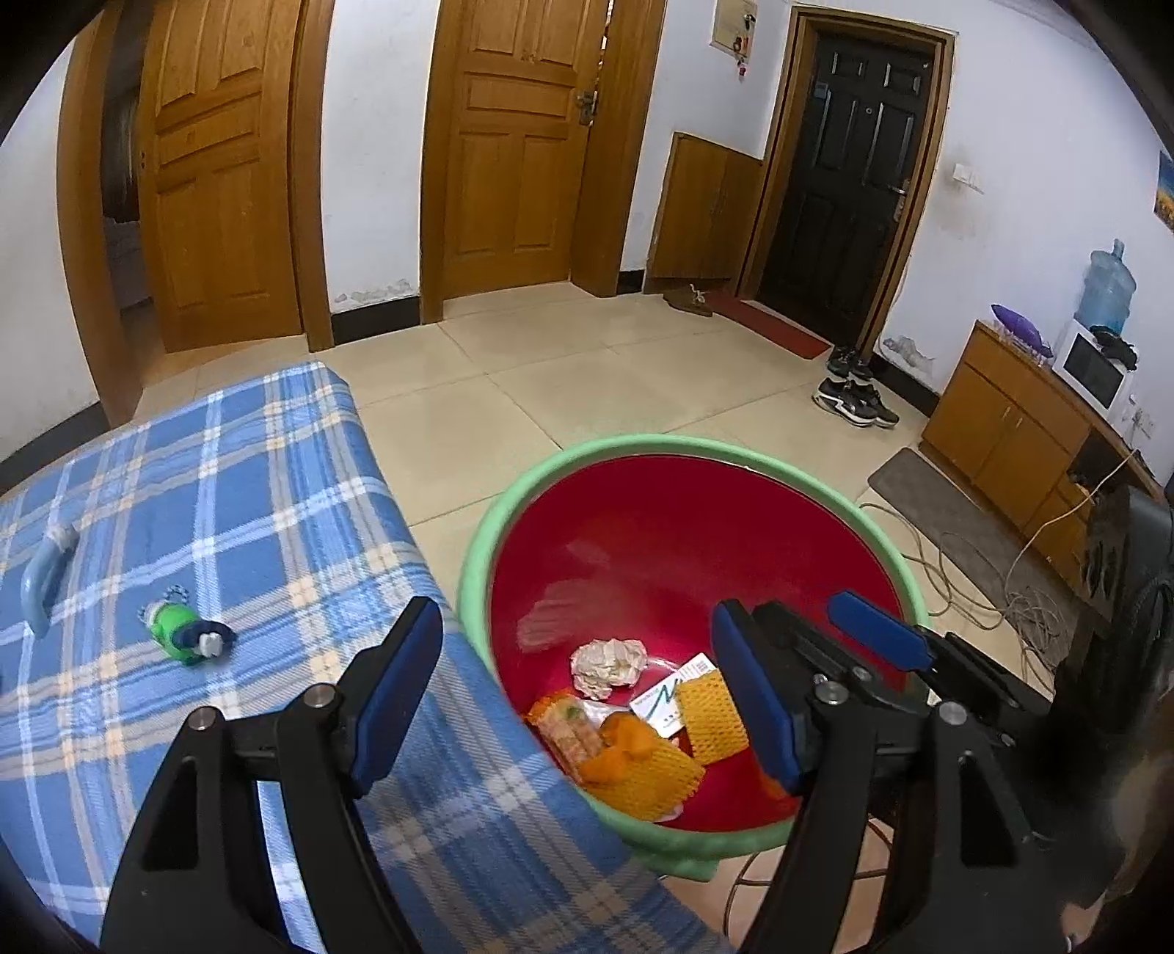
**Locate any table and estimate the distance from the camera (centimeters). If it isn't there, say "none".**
[243, 514], 17.7 cm

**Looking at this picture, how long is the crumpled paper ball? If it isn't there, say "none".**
Around 7.3 cm

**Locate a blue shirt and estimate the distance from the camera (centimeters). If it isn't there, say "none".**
none

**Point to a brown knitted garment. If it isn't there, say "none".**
none

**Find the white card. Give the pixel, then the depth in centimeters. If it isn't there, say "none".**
[665, 705], 37.3 cm

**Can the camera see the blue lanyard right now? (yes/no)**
No

